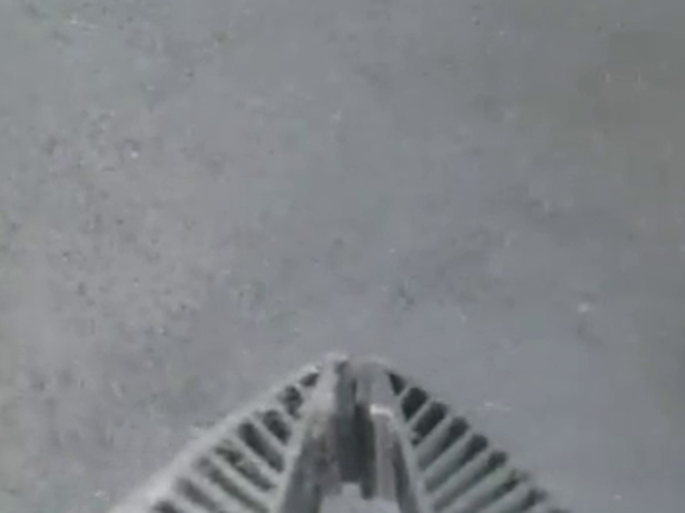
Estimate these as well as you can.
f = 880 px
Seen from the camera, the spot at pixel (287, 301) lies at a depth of 19.9 cm.
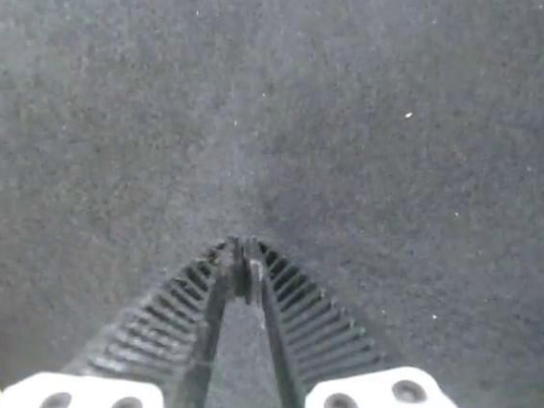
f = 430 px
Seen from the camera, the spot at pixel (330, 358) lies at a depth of 8.4 cm.
